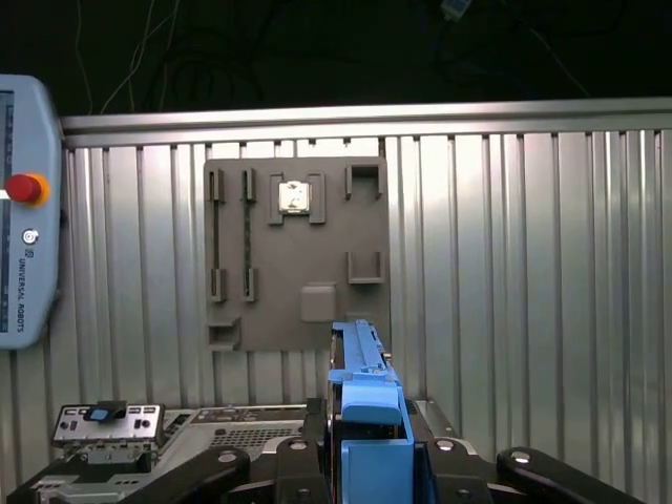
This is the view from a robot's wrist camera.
Estimate the true distance between the pale-blue teach pendant located at [24, 253] and the disk located at [363, 362].
(1) 19.4 centimeters
(2) 44.3 centimeters
(3) 29.3 centimeters
Answer:
2
How far is the pale-blue teach pendant located at [24, 253] from where the picture was taken?
(1) 15.2 centimeters
(2) 44.2 centimeters
(3) 25.9 centimeters
Answer:
2
The spot at [590, 266] — depth?
(1) 22.2 centimeters
(2) 47.8 centimeters
(3) 10.3 centimeters
Answer:
2
Looking from the camera, how much further away is the ribbed table located at [524, 264] than the disk located at [363, 362]?
(1) 30.8 centimeters
(2) 58.3 centimeters
Answer:
1
90 centimeters — is the spot at [316, 343] closer than that to the camera?
(1) No
(2) Yes
Answer:
2
